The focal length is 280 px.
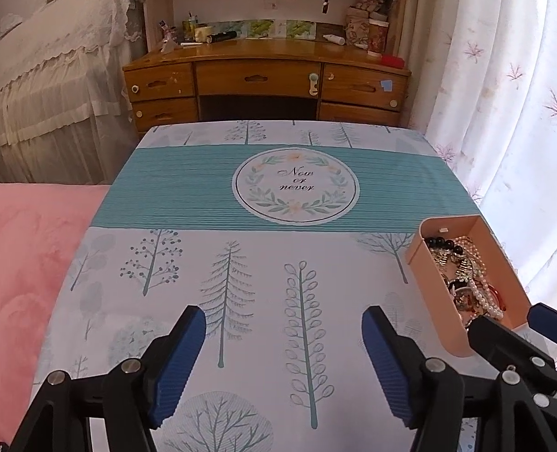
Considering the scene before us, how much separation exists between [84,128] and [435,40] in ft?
4.853

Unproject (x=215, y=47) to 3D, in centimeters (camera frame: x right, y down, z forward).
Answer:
(-28.7, -80.6, 105.2)

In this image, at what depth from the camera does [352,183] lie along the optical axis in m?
0.451

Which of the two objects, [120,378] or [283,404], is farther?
[283,404]

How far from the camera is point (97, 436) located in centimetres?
16.9

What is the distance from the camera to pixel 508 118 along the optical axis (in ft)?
1.456

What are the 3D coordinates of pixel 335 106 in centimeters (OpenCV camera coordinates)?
(22.7, -47.8, 102.9)

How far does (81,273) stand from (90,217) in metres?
0.317

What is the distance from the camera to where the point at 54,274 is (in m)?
0.451

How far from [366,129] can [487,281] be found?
430mm

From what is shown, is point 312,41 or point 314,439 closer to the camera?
point 314,439

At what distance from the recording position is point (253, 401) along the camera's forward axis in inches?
8.77

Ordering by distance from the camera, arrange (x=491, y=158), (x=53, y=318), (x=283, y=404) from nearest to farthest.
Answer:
1. (x=283, y=404)
2. (x=53, y=318)
3. (x=491, y=158)

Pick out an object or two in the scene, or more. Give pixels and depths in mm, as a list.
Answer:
- pink tray (428, 260): 288 mm
- wooden desk (264, 82): 988 mm
- round emblem (295, 189): 436 mm
- table (246, 265): 334 mm

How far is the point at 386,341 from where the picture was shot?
0.281 ft

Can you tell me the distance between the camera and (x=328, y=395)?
0.743 ft

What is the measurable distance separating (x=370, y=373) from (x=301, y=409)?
0.077 metres

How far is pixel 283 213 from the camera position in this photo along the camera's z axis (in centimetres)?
39.9
